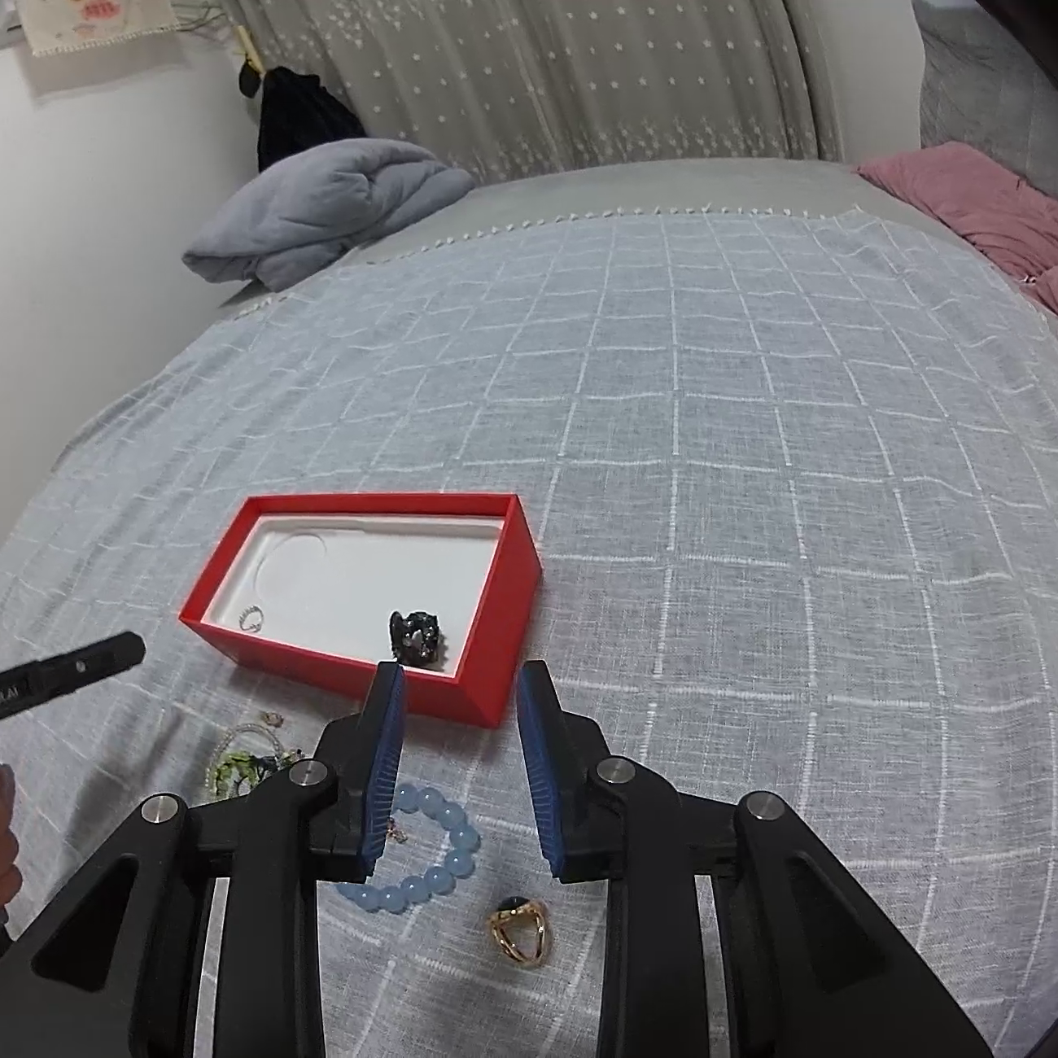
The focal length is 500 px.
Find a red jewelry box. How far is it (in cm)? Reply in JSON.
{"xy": [313, 574], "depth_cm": 27.2}
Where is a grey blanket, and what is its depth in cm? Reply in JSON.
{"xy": [326, 200], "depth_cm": 87.0}
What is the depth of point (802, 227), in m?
0.485
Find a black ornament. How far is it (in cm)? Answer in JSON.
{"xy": [413, 633], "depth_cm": 21.3}
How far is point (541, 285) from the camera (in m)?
0.523
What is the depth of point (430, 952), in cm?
15.9
